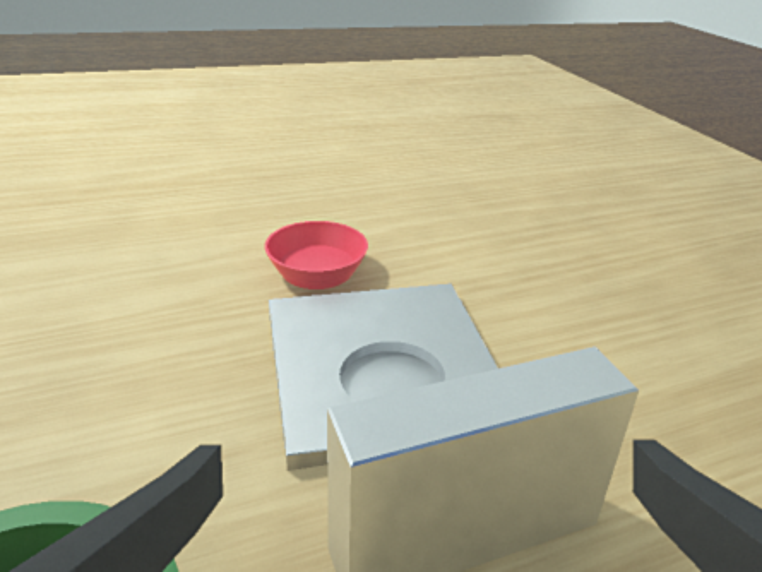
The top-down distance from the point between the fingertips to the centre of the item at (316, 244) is 21.9 cm.
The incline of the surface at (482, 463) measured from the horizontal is 90°.
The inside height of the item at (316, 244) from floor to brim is 1.3 cm.
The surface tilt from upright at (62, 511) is 90°.
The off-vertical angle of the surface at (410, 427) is 90°.
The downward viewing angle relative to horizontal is 33°.
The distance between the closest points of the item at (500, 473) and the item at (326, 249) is 14.8 cm.
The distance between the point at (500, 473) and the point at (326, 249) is 21.8 cm.
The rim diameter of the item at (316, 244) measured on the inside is 5.5 cm.
